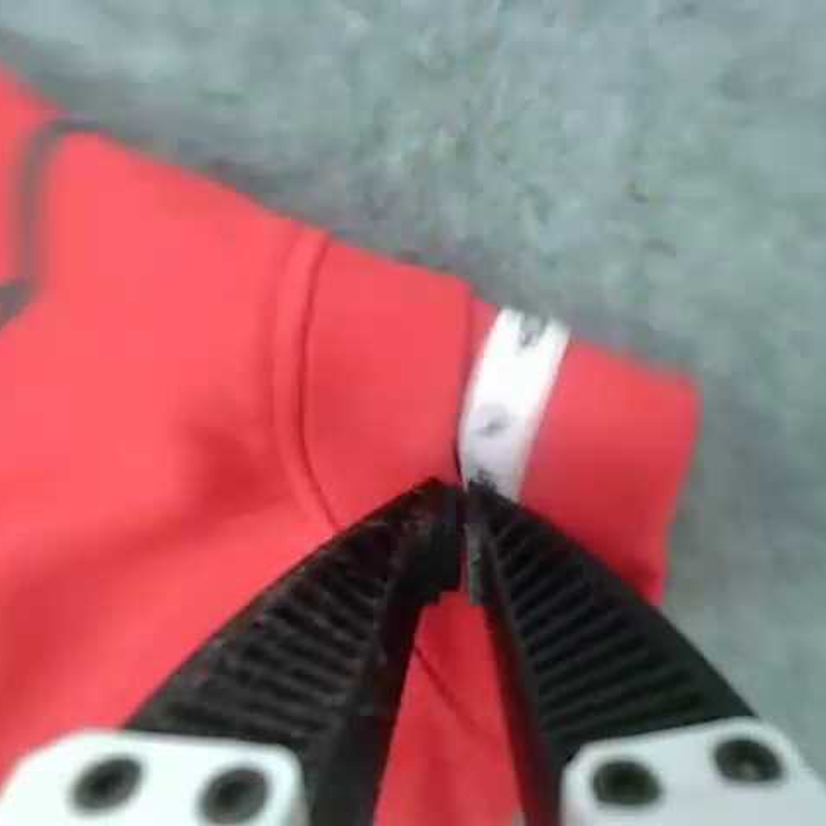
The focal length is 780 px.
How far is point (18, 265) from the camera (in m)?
0.11
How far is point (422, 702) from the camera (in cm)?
13.5
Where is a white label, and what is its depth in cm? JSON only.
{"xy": [508, 398], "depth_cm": 11.9}
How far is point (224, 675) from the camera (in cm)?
8.7
